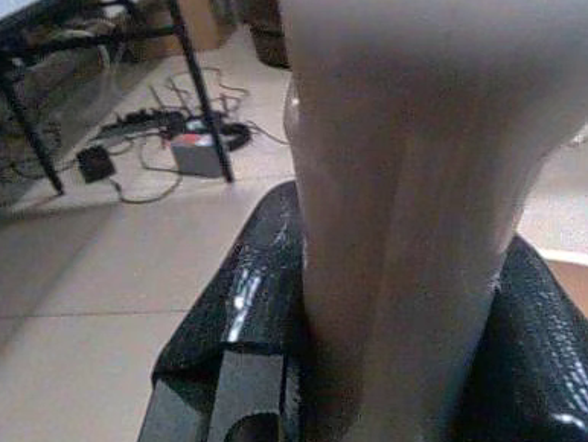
- Which is farther away in this picture, the spot at (302, 438) or the spot at (209, 104)?
- the spot at (209, 104)
- Estimate the camera's range to the spot at (223, 354).
- approximately 6.3 cm
- What's the depth of the spot at (466, 427) in this frame?
- approximately 7.4 cm
- Looking at this photo, what's the depth of the spot at (252, 233)?
- approximately 7.8 cm
- Identify the one closer to the camera: the spot at (343, 349) or the spot at (215, 145).
- the spot at (343, 349)
- Estimate the real-world distance between the spot at (466, 427) and the spot at (223, 354).
- approximately 3.1 cm
